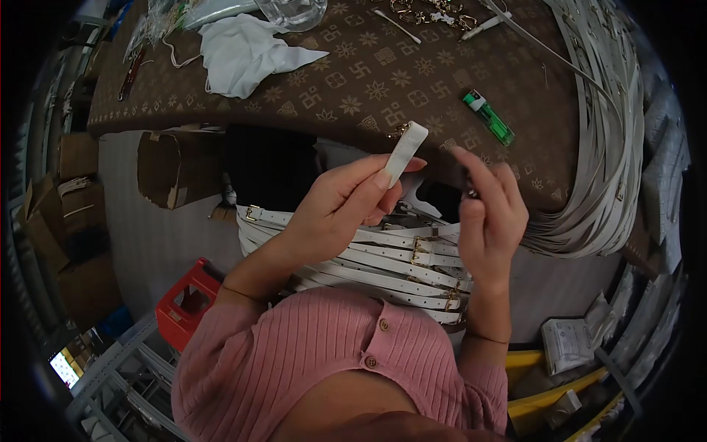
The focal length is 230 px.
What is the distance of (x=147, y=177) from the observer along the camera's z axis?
0.633m

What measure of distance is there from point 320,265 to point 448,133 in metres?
0.237

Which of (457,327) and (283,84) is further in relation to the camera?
(457,327)

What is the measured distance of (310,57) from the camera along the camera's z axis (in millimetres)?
212

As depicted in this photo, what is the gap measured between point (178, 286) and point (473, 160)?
125.1 cm

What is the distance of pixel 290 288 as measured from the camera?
12.74 inches

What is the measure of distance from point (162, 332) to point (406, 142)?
129.4 cm

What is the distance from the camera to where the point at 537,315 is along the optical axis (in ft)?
3.760

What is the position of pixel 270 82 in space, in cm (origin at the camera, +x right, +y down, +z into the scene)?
(-9.8, -16.6, 22.1)

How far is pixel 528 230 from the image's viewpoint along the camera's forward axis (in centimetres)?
34.3

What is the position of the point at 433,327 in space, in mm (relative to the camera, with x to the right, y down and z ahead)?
(94, 122, 230)

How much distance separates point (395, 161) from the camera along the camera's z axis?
0.162 meters

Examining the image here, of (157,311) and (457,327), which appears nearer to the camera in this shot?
(457,327)

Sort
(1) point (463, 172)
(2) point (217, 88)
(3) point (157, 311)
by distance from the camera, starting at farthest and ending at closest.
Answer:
1. (3) point (157, 311)
2. (2) point (217, 88)
3. (1) point (463, 172)

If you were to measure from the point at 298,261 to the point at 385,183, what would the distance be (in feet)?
0.319

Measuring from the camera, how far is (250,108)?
0.754ft

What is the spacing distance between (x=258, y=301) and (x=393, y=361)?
0.196 meters

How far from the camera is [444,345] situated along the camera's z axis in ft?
0.706

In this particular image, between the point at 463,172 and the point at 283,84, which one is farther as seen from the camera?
the point at 283,84

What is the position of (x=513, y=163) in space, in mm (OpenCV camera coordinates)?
(199, -72, 221)

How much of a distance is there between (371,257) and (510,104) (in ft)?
0.921

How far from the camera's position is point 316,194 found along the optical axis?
0.166 m

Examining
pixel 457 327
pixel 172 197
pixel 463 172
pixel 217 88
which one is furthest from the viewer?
pixel 172 197
